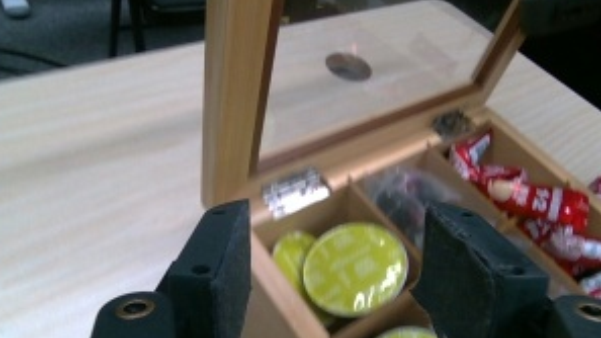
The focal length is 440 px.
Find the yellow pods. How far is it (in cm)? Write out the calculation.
Position in the image: (355, 270)
Edges: (302, 269), (407, 269)
Span in the image = 407 − 302 = 105 px
Physical span ≈ 5.4 cm
Distance = focal length × physical span ÷ span in the image = 440 × 5.4 ÷ 105 = 22.6 cm
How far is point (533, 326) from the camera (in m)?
0.07
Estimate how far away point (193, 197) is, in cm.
31.1
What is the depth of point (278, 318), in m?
0.20
